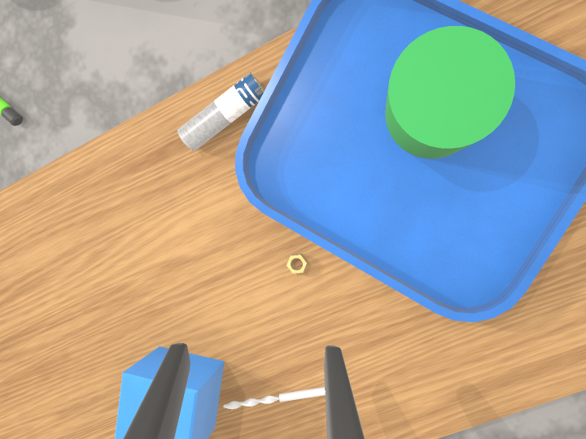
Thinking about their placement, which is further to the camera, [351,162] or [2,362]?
[2,362]

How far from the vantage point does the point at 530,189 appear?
21.1cm

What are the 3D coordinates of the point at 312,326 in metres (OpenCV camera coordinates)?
(0.011, 0.058, 0.237)

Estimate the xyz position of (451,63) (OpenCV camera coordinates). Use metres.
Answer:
(0.061, -0.060, 0.168)

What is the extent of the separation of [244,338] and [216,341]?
0.02 metres

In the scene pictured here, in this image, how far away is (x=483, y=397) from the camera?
22.3 cm

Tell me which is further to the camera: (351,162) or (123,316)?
(123,316)

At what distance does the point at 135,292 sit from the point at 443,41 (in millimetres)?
206

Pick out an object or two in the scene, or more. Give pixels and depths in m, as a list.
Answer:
- nut (291, 266): 0.234 m
- cylinder (448, 91): 0.169 m
- battery (221, 112): 0.226 m
- cube (194, 400): 0.210 m
- tray (402, 201): 0.222 m

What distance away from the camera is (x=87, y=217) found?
10.19 inches

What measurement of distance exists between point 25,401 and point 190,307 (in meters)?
0.13

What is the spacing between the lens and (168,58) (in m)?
0.25

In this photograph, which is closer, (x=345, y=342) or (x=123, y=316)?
(x=345, y=342)

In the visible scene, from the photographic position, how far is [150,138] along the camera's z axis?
24.9cm

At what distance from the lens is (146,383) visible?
21.3 cm

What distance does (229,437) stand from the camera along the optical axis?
0.820 feet

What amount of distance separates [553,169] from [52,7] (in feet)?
0.95

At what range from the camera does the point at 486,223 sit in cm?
21.6
